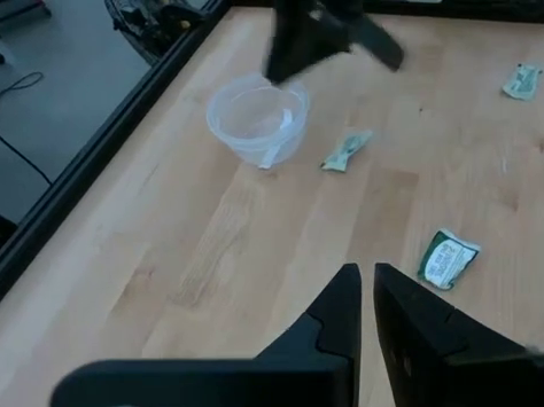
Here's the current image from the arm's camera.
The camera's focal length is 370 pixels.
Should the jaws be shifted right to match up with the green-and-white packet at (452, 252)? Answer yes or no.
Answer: Yes.
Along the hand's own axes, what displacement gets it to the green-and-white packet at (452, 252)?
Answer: 0.095 meters right, 0.087 meters down, 0.189 meters forward.
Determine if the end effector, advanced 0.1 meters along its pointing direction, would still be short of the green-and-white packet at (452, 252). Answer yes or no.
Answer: Yes.
